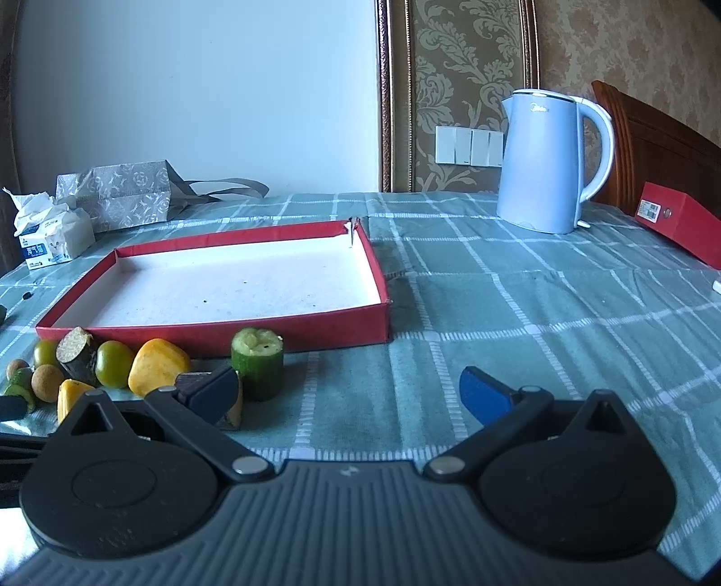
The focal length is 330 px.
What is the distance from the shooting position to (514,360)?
0.222 m

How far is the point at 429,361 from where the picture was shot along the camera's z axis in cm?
22.7

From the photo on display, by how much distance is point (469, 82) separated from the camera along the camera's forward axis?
0.640 meters

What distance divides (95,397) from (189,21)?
3.146 ft

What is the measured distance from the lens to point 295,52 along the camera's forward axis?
0.664 metres

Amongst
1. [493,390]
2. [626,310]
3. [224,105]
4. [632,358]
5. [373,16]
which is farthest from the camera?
[224,105]

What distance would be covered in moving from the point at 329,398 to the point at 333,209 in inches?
16.68

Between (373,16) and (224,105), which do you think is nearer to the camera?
(373,16)

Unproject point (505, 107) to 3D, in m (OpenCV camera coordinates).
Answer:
(0.276, -0.315, 0.483)

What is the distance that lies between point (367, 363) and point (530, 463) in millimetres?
181

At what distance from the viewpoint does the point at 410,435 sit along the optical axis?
0.172m

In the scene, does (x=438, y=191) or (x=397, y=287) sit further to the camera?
(x=438, y=191)

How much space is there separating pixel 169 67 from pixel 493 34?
32.37 inches

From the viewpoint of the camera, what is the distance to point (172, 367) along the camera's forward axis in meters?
0.196

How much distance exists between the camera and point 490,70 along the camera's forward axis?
0.624 metres

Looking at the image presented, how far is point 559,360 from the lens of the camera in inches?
8.50

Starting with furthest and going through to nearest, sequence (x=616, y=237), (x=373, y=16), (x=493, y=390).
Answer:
(x=373, y=16), (x=616, y=237), (x=493, y=390)

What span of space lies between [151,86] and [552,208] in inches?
38.42

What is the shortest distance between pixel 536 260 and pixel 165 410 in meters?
0.421

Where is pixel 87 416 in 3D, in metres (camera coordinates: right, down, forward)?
(-0.068, 0.034, 0.063)

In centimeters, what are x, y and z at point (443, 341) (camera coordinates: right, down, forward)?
(7.2, 4.1, 24.8)

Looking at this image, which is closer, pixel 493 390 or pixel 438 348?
pixel 493 390

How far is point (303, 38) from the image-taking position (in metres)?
0.647
